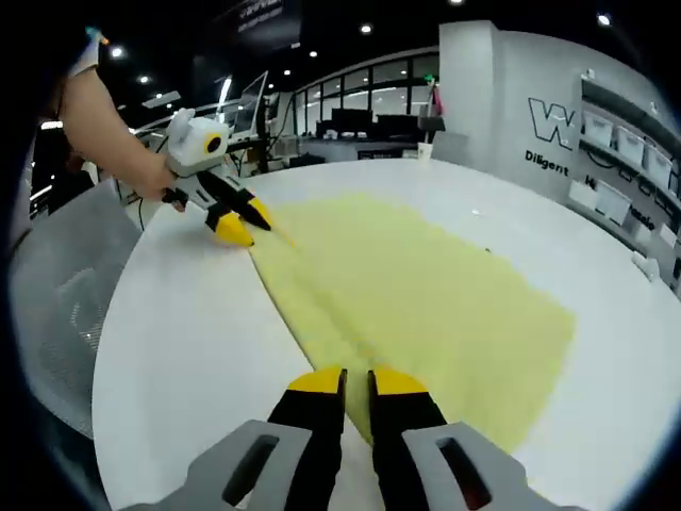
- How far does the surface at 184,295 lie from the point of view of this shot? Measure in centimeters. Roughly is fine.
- Somewhere near 17 centimeters.
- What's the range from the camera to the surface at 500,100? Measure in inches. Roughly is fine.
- I'd say 61 inches.
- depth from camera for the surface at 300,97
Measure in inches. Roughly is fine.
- Depth: 203 inches.
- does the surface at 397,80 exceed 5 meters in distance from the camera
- no
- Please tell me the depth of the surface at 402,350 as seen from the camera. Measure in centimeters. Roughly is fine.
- The camera is 13 centimeters from the surface at 402,350.
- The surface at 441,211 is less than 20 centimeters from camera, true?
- no
